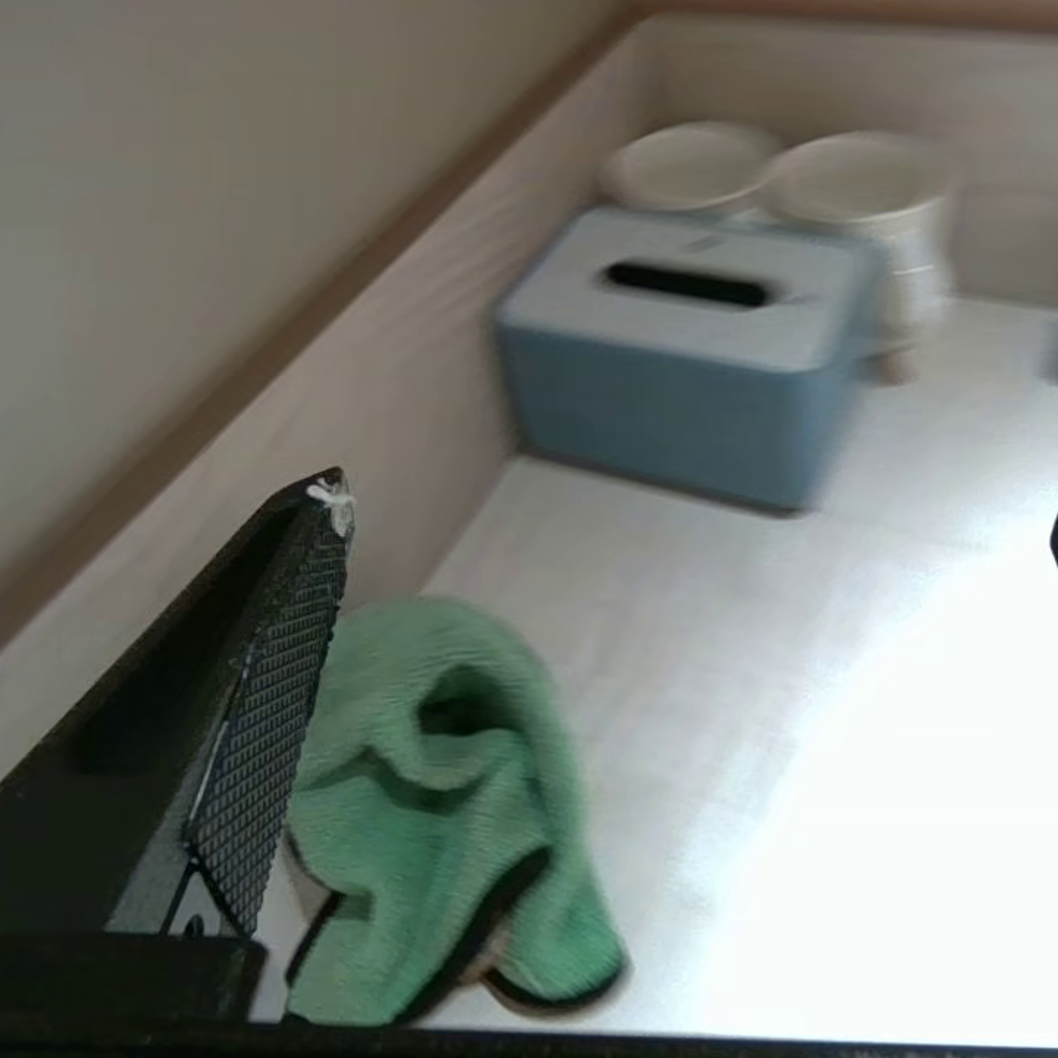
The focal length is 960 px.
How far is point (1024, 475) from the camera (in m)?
0.477
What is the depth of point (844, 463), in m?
0.495
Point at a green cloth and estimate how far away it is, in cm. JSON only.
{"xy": [440, 794], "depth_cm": 33.8}
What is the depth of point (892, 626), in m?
0.422
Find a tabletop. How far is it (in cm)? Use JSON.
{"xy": [925, 707], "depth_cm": 39.3}
